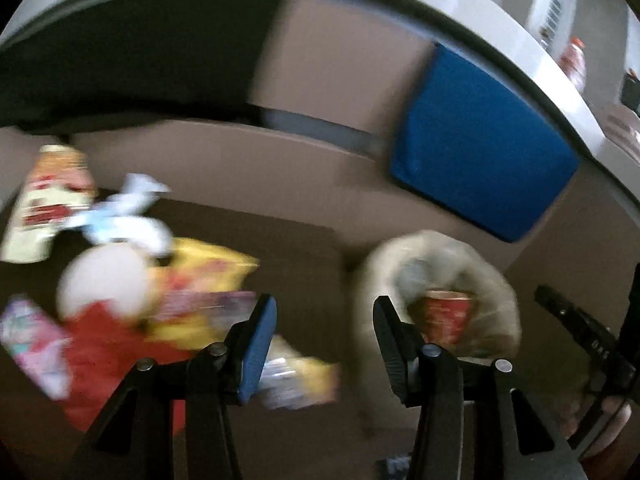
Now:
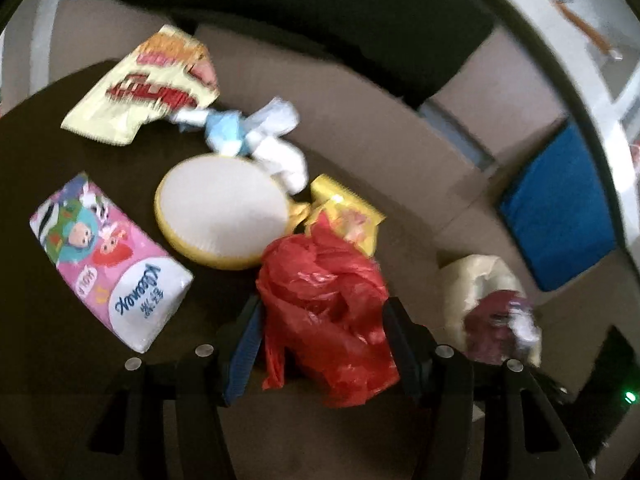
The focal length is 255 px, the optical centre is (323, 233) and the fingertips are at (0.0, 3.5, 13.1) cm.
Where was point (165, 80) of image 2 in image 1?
[52, 198]
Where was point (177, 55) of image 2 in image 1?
[57, 172]
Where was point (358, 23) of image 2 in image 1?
[162, 79]
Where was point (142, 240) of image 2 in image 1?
[57, 328]
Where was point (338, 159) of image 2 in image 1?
[215, 202]
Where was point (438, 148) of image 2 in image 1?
[299, 149]
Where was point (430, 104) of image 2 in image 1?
[270, 111]
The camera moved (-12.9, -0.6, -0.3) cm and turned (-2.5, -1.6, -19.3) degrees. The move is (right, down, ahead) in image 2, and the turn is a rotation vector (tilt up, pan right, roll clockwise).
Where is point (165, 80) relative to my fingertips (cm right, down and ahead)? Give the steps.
Match in image 1: (52, 198)
Lens distortion: too large to triangulate
Estimated depth ≈ 16.3 cm
Right of the camera ≈ -14.0 cm
Down from the camera ≈ -13.6 cm
From the fingertips = (right, down, depth) - fingertips = (-14.0, -13.6, 16.3) - (0.0, 3.5, 13.1) = (-14.0, -17.1, 3.2) cm
If I closed now, would that point be between the fingertips? no
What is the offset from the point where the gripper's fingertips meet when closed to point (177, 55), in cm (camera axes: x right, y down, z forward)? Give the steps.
Match in image 1: (57, 172)
Lens distortion: too large to triangulate
Estimated depth ≈ 17.7 cm
Right of the camera ≈ -14.6 cm
Down from the camera ≈ -17.9 cm
From the fingertips = (right, down, depth) - fingertips = (-14.6, -17.9, 17.7) - (0.0, 3.5, 13.1) = (-14.6, -21.4, 4.6) cm
If I closed now, would that point be between the fingertips? no
